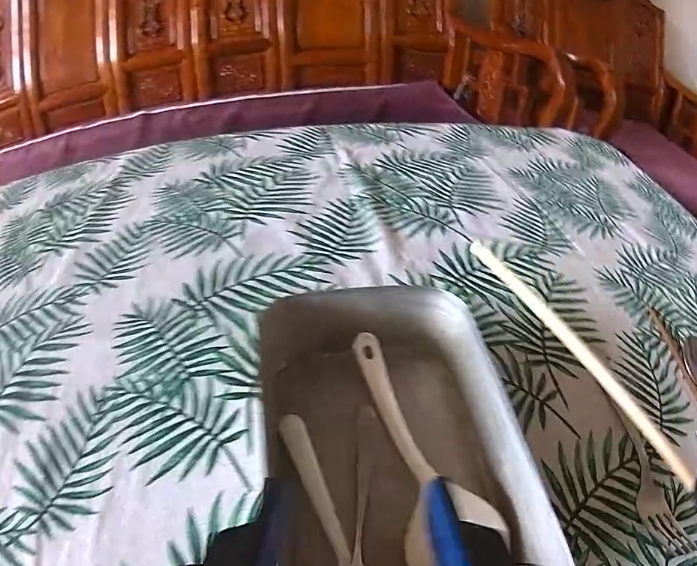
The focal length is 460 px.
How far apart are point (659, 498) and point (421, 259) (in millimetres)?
263

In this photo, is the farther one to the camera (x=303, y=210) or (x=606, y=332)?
(x=303, y=210)

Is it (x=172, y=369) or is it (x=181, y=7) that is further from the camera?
(x=181, y=7)

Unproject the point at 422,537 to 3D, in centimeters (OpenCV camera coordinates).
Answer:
(3.5, 11.9, 19.2)

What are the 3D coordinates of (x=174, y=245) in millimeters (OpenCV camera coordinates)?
(-156, -38, 398)

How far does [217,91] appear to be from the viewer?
1.132 metres

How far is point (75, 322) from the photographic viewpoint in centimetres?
32.1

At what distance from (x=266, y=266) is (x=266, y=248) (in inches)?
1.01

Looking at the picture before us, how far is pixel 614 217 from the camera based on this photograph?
49.3 centimetres

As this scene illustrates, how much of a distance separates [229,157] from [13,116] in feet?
3.252

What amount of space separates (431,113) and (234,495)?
984mm

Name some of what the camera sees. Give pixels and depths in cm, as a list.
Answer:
- metal spoon (355, 540): 20.1 cm
- grey tray (328, 330): 28.3 cm

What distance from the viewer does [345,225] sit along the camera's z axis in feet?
1.397

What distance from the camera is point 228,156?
0.544 meters

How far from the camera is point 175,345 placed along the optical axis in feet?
0.998

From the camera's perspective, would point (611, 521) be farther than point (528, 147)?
No

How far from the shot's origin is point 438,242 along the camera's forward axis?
41.1 cm

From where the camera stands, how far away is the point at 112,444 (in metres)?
0.241
